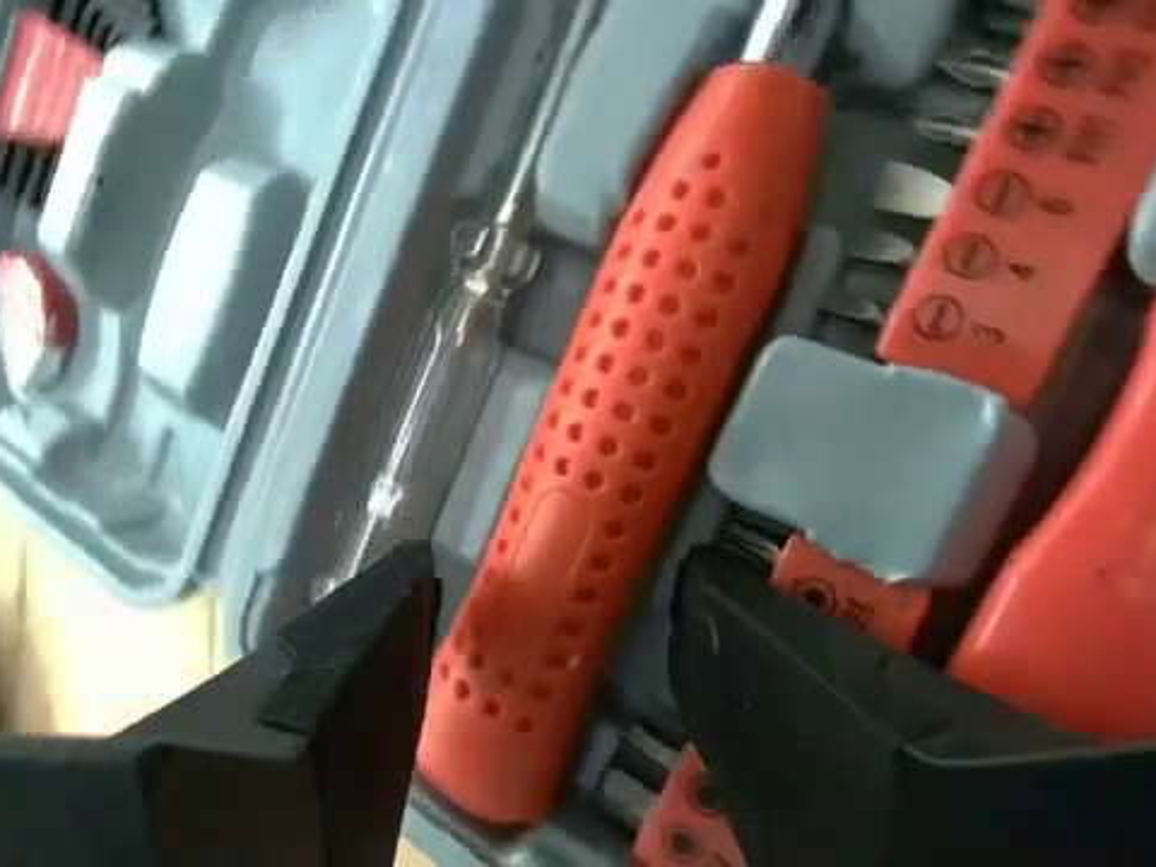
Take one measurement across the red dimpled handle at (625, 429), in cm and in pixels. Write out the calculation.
Actual size ≈ 9.5 cm
Edges: (461, 805), (784, 66)
Size in pixels = √((784 - 461)² + (805 - 66)²) = 807 px
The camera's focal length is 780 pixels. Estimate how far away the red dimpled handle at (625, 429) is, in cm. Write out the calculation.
Distance = focal length · actual size / size in pixels = 780 · 9.5 / 807 = 9.2 cm
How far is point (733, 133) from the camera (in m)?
0.086
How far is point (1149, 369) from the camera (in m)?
0.071
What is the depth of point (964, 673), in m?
0.073
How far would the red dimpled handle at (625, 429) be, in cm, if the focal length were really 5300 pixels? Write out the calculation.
Distance = focal length · actual size / size in pixels = 5300 · 9.5 / 807 = 62.4 cm
